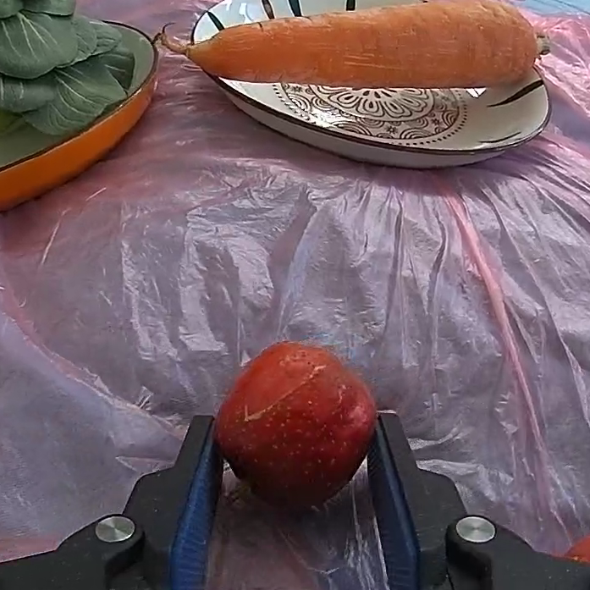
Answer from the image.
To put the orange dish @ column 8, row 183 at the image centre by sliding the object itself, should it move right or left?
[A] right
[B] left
A

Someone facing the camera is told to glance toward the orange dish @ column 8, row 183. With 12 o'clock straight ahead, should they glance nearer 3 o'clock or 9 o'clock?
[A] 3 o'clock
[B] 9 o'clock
A

